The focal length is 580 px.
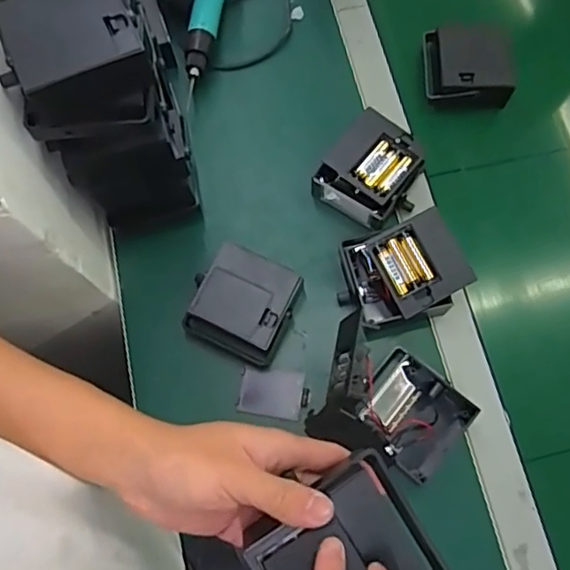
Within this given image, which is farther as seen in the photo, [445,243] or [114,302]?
[114,302]

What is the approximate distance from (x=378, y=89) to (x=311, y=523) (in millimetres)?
485

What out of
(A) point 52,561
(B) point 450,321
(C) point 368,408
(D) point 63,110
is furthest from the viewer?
(B) point 450,321

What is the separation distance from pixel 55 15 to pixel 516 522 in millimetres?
560

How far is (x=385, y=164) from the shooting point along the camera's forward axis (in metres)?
0.581

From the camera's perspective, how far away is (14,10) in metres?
0.411

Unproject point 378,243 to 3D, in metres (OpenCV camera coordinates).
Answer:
(0.089, -0.040, 0.554)

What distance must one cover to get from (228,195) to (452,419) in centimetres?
32.4

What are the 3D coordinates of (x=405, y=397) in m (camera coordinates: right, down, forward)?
(0.111, 0.103, 0.535)

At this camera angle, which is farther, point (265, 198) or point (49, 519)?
point (265, 198)

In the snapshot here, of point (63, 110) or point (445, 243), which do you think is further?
point (445, 243)

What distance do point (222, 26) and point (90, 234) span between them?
1.007 feet

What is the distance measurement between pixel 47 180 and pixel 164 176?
110mm

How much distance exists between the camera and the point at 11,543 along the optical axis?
287 millimetres

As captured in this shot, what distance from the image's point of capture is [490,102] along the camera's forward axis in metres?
0.646

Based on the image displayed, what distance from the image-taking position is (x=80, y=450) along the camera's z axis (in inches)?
13.25

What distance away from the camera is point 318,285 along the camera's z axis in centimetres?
60.3

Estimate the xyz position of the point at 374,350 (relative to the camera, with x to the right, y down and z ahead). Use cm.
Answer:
(8.9, 6.5, 57.6)

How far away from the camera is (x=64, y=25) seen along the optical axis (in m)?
0.405

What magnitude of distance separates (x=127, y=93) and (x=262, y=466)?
10.98 inches

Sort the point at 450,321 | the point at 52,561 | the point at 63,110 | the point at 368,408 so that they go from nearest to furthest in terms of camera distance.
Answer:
the point at 52,561, the point at 63,110, the point at 368,408, the point at 450,321

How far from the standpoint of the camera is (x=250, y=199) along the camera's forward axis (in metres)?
0.633

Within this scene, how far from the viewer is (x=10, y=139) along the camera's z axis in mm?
415
